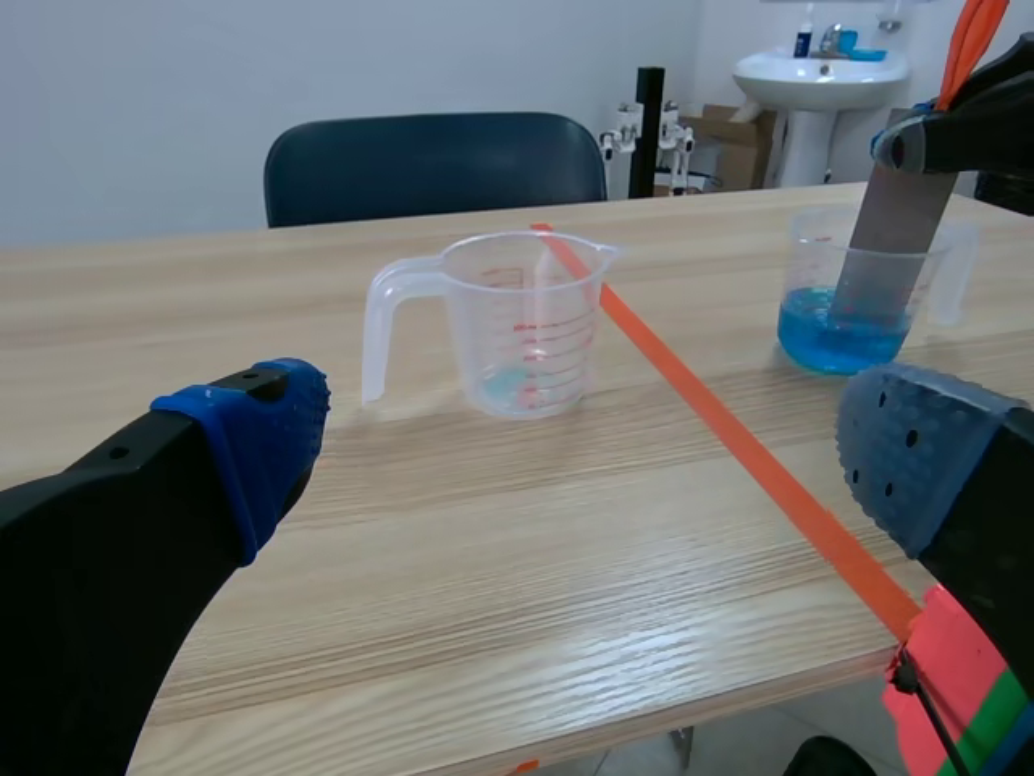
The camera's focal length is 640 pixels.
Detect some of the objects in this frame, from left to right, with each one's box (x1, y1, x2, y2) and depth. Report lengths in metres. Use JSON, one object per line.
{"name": "dark blue chair", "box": [265, 113, 606, 228], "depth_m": 0.794}
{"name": "clear plastic measuring cup", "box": [362, 231, 617, 417], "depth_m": 0.306}
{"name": "cardboard box", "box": [680, 105, 777, 192], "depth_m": 2.573}
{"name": "white pedestal sink", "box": [733, 52, 908, 188], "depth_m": 2.218}
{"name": "clear plastic measuring cup", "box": [777, 207, 979, 373], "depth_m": 0.389}
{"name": "soap bottle", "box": [793, 3, 814, 58], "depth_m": 2.533}
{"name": "metal faucet", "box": [813, 24, 847, 58], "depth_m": 2.507}

